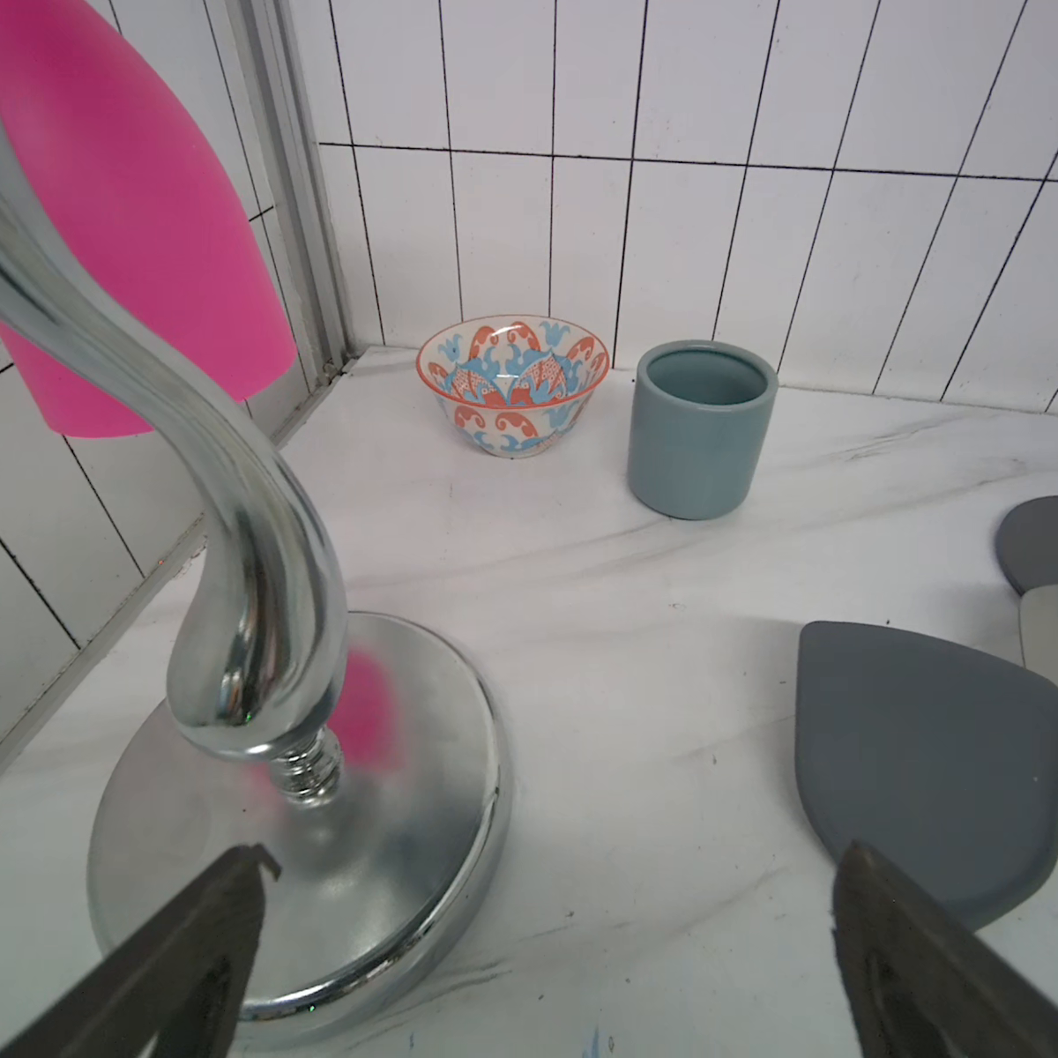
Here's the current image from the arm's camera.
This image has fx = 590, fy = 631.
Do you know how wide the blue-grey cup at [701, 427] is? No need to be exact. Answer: 7 cm.
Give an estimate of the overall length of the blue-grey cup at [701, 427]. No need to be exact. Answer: 10 cm.
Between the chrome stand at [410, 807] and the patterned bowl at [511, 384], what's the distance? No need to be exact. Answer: 28 cm.
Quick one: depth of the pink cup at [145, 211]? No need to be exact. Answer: 17 cm.
